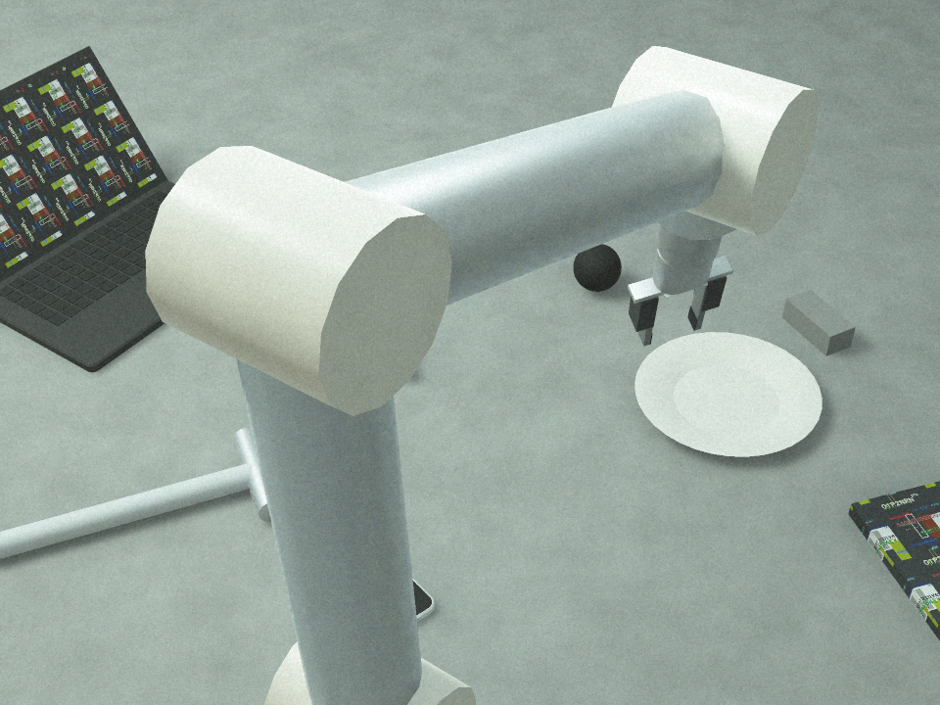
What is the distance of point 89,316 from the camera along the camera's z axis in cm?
144.1

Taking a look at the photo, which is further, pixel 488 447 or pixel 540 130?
pixel 488 447

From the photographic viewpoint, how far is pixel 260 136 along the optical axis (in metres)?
1.764

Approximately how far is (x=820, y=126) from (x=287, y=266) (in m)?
1.346

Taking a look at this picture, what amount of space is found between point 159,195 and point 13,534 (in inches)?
23.35

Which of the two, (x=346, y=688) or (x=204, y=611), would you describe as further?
(x=204, y=611)

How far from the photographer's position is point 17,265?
4.952ft

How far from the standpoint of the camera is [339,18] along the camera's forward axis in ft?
6.713

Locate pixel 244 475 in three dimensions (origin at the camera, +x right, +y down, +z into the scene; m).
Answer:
(-0.222, 0.121, 1.228)

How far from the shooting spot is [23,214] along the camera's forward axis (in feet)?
4.985

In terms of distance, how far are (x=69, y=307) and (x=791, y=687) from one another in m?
0.903

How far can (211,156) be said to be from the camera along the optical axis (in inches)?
24.71

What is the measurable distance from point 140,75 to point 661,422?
1.058 meters

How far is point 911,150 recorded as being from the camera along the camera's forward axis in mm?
1708

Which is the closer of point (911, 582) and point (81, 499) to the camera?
point (911, 582)

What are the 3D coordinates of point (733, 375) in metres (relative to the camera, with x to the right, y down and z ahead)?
(0.287, 0.025, 1.357)

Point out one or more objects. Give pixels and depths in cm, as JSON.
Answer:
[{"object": "laptop", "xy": [75, 213], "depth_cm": 156.7}, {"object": "plate", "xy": [728, 394], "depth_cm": 133.5}]

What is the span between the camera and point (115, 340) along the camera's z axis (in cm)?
140.8
